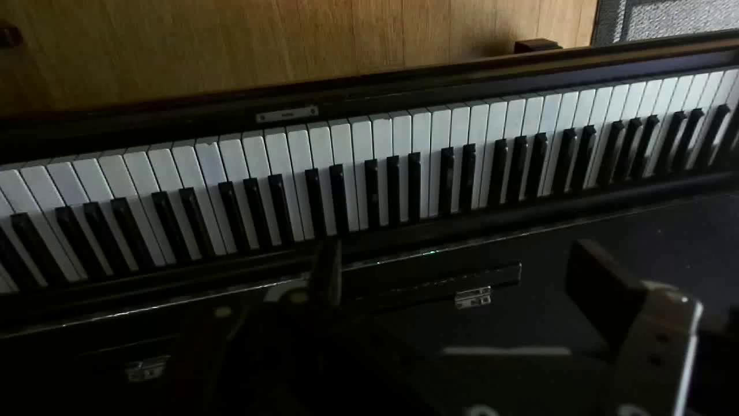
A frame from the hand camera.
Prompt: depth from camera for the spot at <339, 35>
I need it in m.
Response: 1.130 m, roughly.

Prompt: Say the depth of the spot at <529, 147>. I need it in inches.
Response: The camera is 21.2 in from the spot at <529, 147>.

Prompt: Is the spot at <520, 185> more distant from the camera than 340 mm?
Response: yes

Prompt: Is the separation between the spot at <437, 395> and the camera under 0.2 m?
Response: yes

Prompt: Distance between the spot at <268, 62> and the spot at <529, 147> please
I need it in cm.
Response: Estimated: 81.8 cm.

